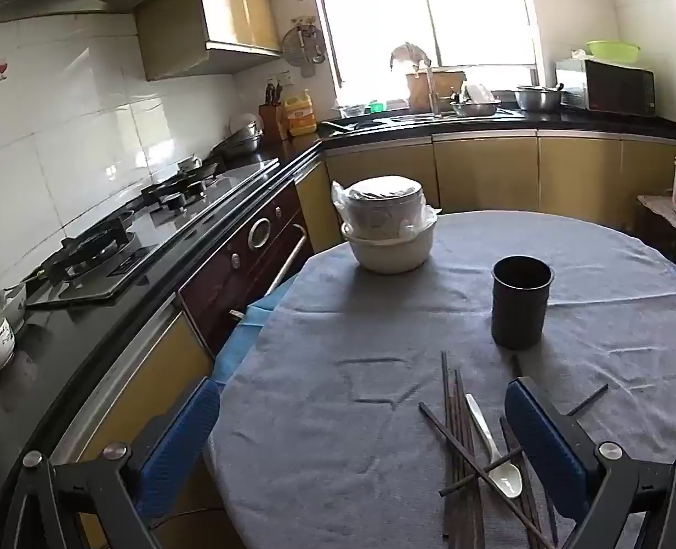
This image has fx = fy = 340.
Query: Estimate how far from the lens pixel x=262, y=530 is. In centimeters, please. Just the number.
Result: 26.6
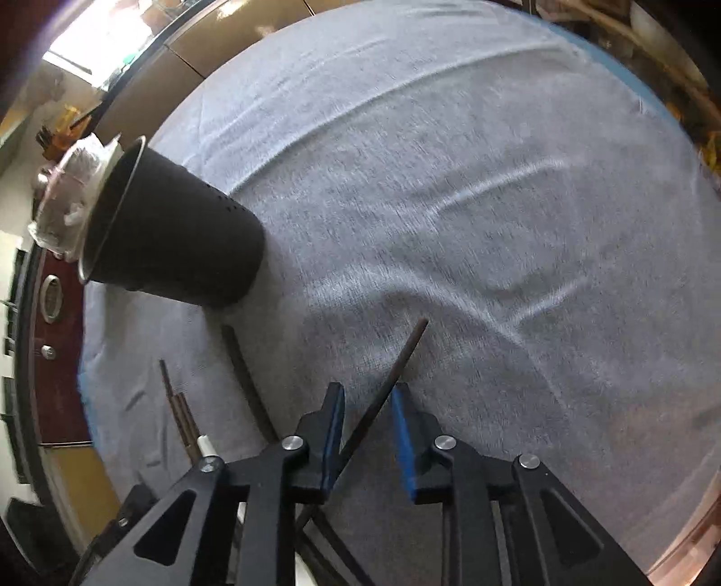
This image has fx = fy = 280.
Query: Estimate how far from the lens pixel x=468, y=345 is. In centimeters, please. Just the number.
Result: 11.9
